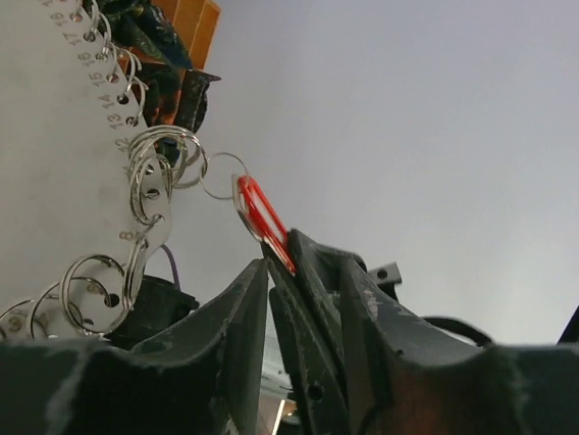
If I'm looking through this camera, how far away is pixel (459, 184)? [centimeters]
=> about 76.1 cm
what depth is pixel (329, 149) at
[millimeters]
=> about 752 mm
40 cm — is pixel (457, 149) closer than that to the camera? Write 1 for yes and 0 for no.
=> 0
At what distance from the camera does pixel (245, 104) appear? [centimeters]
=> about 73.6 cm
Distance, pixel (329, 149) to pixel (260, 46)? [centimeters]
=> about 22.3 cm
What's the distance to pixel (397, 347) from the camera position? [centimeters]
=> about 6.9 cm
